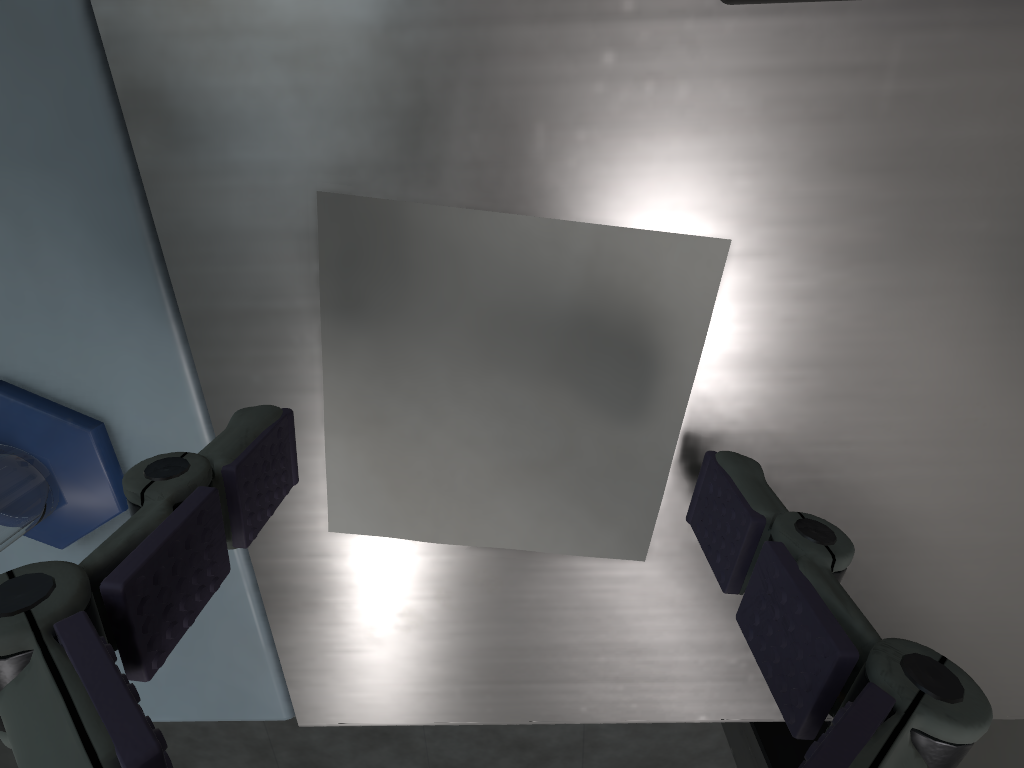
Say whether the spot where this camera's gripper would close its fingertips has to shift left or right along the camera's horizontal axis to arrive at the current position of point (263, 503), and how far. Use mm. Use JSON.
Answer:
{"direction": "left", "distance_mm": 55}

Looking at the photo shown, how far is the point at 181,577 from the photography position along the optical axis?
9.2 centimetres

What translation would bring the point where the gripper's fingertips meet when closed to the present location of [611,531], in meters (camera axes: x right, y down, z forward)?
(0.041, 0.033, 0.053)

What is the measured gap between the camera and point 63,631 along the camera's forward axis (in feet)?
0.23

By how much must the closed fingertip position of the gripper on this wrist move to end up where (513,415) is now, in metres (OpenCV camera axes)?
(0.004, -0.011, 0.035)

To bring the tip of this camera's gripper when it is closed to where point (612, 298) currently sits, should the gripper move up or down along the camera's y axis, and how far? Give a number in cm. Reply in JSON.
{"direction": "up", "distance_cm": 4.7}

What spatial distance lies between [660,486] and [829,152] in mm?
113

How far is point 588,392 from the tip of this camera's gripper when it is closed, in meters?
0.05

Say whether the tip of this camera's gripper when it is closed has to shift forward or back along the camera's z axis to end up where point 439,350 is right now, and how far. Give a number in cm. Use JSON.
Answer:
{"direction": "forward", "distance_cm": 2.5}

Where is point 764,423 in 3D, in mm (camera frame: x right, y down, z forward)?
(85, 13, 174)

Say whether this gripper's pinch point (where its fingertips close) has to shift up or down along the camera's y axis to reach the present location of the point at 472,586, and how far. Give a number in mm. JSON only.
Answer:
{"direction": "down", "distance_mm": 58}

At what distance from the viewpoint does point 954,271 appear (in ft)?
0.50

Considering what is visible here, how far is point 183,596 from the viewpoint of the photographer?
9.3 centimetres

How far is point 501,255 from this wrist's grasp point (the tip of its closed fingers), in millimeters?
61

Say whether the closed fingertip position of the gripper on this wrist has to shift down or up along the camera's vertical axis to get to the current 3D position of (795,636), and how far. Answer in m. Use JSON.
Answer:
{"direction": "down", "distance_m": 0.023}

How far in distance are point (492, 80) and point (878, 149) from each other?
0.349 ft

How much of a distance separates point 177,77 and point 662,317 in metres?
0.15

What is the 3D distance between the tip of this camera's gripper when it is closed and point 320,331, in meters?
0.07

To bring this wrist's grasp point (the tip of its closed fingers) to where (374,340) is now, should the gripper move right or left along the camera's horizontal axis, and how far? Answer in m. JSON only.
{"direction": "left", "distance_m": 0.040}

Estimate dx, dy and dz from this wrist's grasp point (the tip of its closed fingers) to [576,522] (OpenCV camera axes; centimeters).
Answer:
(2.7, 3.0, 5.1)
